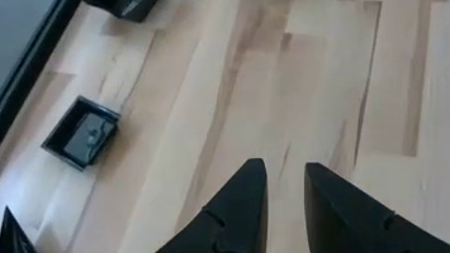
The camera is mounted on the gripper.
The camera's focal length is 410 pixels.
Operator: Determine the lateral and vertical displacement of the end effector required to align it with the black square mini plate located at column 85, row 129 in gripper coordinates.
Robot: 17.4 centimeters to the left, 10.3 centimeters down
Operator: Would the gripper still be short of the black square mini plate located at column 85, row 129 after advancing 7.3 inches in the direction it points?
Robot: Yes
